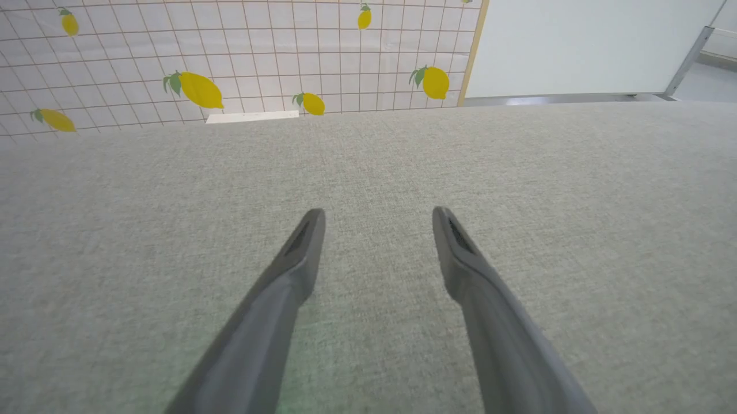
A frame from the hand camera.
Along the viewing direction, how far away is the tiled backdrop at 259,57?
644 millimetres

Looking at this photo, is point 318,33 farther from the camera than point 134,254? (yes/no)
Yes

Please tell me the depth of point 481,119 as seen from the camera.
268 millimetres

